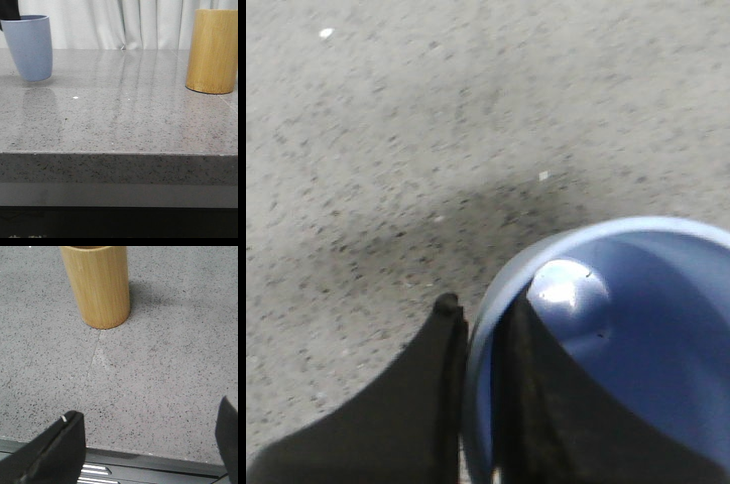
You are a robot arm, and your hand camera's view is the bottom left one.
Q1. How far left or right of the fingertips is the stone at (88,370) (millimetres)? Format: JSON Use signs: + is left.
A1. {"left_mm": 81}

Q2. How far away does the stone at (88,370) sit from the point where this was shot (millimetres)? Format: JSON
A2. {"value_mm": 336}

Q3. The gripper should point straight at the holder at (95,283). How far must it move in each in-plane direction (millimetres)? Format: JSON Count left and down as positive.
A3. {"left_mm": 64, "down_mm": -52}

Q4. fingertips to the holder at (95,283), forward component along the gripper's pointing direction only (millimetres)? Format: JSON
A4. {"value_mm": 217}

